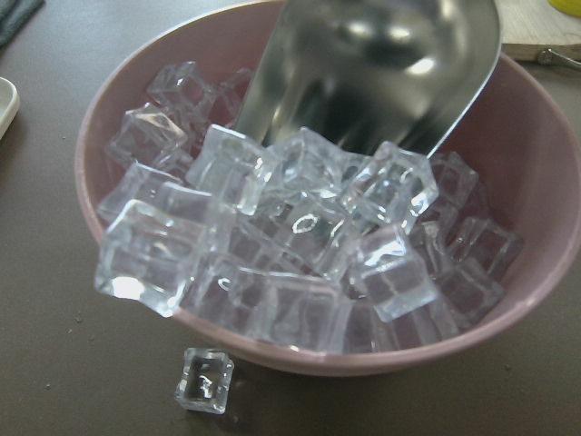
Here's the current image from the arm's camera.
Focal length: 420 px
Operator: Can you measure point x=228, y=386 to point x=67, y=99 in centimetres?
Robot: Approximately 25.7 centimetres.
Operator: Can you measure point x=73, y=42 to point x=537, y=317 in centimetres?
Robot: Approximately 41.5 centimetres.
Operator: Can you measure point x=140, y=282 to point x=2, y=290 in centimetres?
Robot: Approximately 16.1 centimetres.
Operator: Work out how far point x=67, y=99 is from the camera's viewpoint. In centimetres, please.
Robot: Its depth is about 32.7 centimetres.
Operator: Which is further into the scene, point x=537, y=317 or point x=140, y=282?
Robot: Point x=537, y=317, it's more distant.
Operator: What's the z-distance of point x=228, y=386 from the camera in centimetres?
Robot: Approximately 20.4 centimetres.
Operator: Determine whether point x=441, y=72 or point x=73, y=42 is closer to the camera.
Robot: Pretty sure it's point x=441, y=72.
